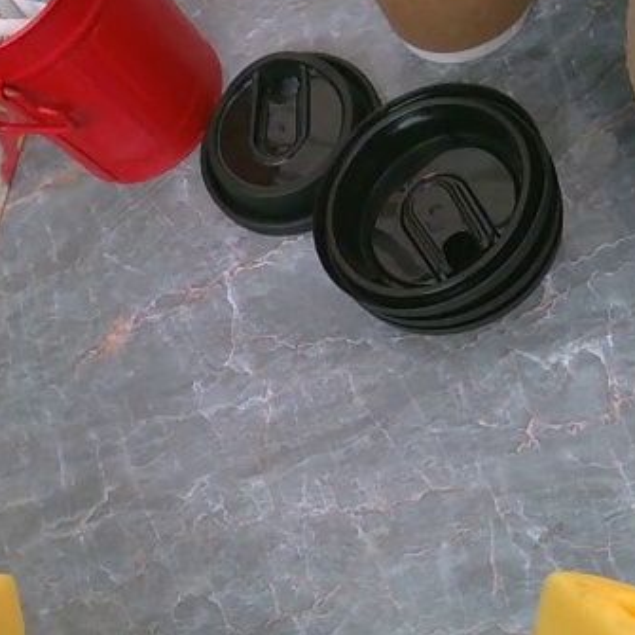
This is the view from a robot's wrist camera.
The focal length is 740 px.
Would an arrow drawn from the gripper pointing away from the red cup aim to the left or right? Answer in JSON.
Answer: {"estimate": "right"}
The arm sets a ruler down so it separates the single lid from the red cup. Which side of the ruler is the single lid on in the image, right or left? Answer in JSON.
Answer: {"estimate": "right"}
